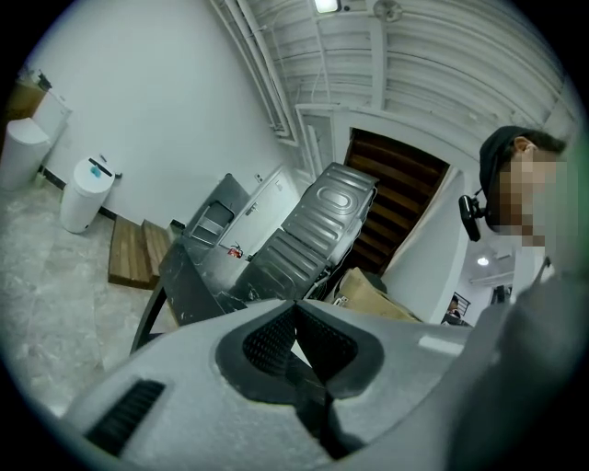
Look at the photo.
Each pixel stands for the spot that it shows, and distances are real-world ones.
line length point <184, 188> to point <363, 247>: 3.01 m
viewer distance to point <350, 203>: 1.07 m
depth order point <184, 188> vs point <311, 256> - farther: Point <184, 188>
